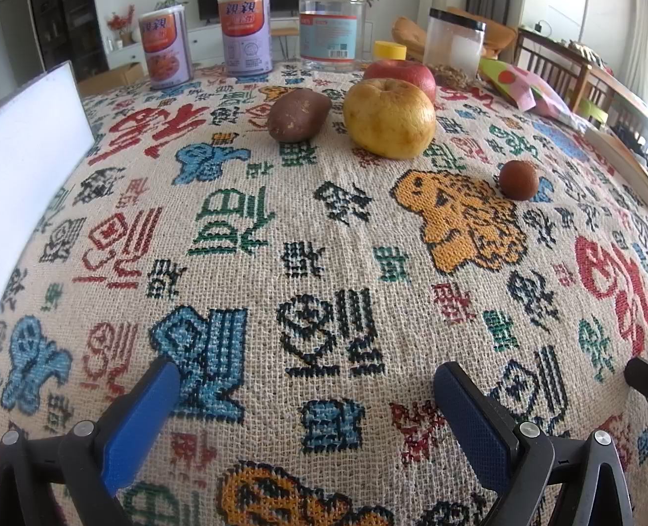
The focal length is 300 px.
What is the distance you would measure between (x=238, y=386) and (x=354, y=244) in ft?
0.28

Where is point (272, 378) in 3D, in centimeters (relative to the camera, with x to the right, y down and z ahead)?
(-1.9, 4.3, 10.7)

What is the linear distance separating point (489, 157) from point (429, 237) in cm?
13.6

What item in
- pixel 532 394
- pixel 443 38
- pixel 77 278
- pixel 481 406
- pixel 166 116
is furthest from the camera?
pixel 443 38

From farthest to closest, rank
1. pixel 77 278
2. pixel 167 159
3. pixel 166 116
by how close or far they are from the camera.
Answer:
pixel 166 116 > pixel 167 159 > pixel 77 278

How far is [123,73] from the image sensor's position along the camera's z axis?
1.70m

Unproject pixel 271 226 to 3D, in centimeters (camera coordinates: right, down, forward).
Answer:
(-2.7, -1.9, 15.7)

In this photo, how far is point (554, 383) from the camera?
105 millimetres

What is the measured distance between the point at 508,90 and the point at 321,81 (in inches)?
10.69

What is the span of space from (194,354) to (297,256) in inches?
2.58

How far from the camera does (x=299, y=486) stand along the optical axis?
8.2 cm

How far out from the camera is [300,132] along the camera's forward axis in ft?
0.63

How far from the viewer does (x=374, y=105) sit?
6.81 inches

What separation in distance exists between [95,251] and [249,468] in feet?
0.48

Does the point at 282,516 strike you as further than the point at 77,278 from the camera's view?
No

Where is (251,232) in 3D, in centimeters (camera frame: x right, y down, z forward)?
(-3.7, -1.6, 15.4)

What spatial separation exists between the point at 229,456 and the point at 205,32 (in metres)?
2.82

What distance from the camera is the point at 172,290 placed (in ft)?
0.42

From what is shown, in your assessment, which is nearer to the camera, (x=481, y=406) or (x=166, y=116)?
(x=481, y=406)

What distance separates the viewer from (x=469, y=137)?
244 millimetres

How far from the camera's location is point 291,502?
7.8 cm

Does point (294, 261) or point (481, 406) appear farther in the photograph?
point (294, 261)

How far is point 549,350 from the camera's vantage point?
115 mm
